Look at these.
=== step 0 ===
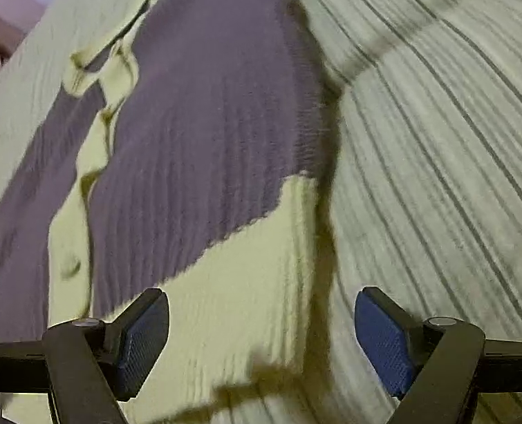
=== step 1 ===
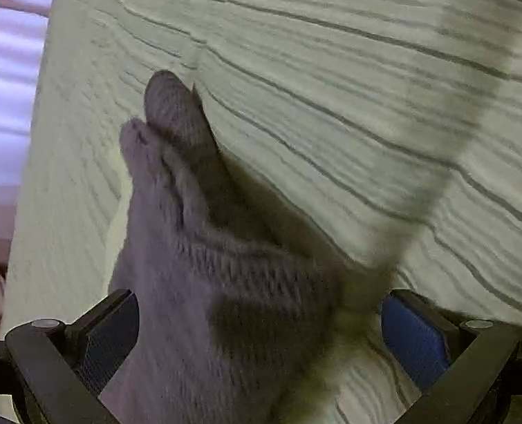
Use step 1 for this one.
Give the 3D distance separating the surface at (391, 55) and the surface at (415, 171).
About 4.6 centimetres, straight-line.

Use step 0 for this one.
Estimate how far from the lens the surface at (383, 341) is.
I'd estimate 10.5 centimetres.

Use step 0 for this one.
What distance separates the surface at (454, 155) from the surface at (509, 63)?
Estimated: 4.2 centimetres.

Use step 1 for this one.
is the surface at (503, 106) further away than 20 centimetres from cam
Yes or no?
no

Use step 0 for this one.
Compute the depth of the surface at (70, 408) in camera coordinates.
Roughly 6.7 centimetres from the viewpoint.

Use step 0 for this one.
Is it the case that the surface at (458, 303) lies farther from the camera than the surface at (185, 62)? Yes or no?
no

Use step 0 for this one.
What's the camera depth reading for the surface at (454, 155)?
I'd say 17.3 centimetres.

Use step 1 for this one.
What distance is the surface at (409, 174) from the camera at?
Estimated at 16.9 centimetres.

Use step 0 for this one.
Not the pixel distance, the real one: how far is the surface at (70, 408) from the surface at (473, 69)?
Approximately 17.8 centimetres.

